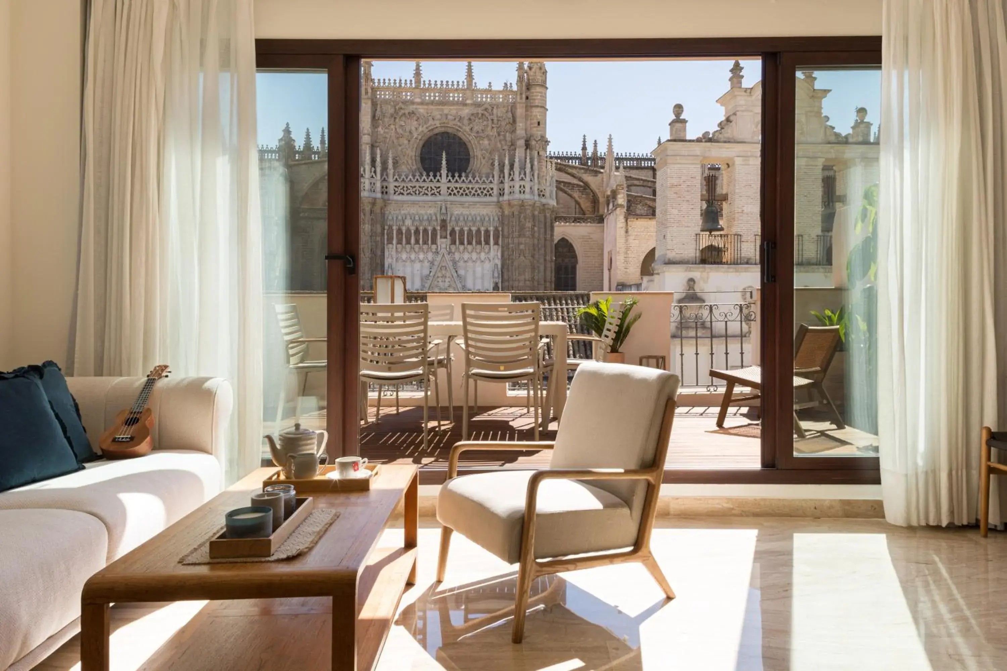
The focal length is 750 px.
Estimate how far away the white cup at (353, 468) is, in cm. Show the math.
Opposite edges: (335, 461), (366, 461)
Physical size: about 9.5 cm
Size in pixels = 366 - 335 = 31 px
Depth = focal length * physical size / size in pixels = 750 * 9.5 / 31 = 229.8 cm
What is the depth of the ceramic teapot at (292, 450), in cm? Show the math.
Opposite edges: (263, 437), (328, 437)
Physical size: about 19.5 cm
Size in pixels = 328 - 263 = 65 px
Depth = focal length * physical size / size in pixels = 750 * 19.5 / 65 = 225.0 cm
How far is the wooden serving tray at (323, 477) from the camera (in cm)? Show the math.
Opposite edges: (263, 480), (377, 475)
Physical size: about 33.9 cm
Size in pixels = sqrt((377 - 263)^2 + (480 - 475)^2) = 114 px
Depth = focal length * physical size / size in pixels = 750 * 33.9 / 114 = 223.0 cm
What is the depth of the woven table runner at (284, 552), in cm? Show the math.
Opposite edges: (179, 561), (338, 518)
Physical size: about 36.8 cm
Size in pixels = sqrt((338 - 179)^2 + (561 - 518)^2) = 165 px
Depth = focal length * physical size / size in pixels = 750 * 36.8 / 165 = 167.3 cm
